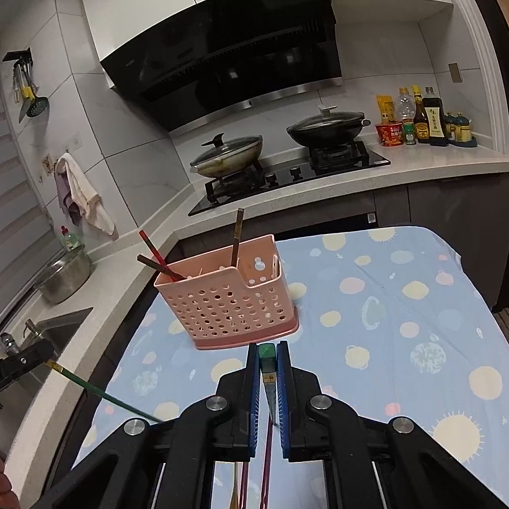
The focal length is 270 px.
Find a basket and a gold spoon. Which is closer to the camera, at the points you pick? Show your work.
Basket: pixel (225, 306), depth ≈ 38.0 cm
Gold spoon: pixel (235, 493), depth ≈ 23.2 cm
Compare the depths: 23.2 < 38.0
Answer: gold spoon
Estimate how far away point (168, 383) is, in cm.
40.1
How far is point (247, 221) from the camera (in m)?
0.844
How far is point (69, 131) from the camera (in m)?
0.643
